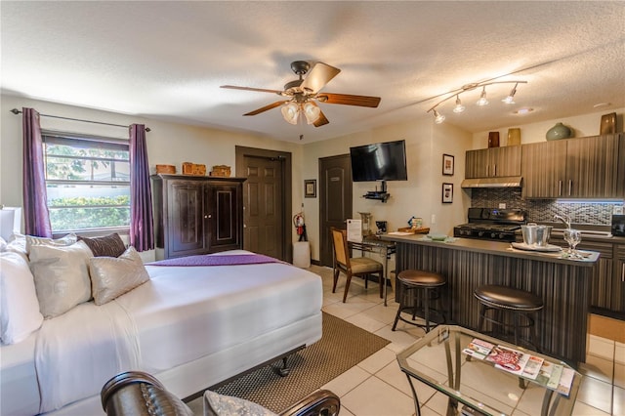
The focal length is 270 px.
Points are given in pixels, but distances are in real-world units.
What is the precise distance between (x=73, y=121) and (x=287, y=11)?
325 centimetres

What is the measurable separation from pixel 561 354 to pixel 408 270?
1.38 meters

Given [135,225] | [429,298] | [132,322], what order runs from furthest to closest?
[135,225] → [429,298] → [132,322]

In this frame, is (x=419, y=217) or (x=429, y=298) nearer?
(x=429, y=298)

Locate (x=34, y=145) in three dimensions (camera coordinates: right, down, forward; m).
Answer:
(-3.03, -0.69, 2.95)

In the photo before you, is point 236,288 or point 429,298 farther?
point 429,298

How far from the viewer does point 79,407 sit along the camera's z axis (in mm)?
1358

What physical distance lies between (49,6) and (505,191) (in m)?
5.57

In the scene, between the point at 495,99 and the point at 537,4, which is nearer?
the point at 537,4

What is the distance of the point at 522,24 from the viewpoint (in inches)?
69.8

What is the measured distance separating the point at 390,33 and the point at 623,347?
3.59 m

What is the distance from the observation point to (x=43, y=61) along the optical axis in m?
2.20

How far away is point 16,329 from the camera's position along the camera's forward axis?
4.33 ft

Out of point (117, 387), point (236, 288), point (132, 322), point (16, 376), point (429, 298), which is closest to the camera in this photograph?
point (117, 387)

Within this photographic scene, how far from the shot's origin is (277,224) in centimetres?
551

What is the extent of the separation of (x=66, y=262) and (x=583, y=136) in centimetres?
575

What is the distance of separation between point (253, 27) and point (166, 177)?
2.48m

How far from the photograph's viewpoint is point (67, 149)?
3338mm

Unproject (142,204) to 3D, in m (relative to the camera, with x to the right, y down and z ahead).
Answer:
(-2.29, -0.05, 3.63)

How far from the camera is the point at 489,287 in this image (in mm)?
2320

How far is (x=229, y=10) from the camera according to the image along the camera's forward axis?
162 cm

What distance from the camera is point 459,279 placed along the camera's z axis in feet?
9.38

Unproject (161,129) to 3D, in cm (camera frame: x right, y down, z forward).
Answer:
(-221, -115, 396)
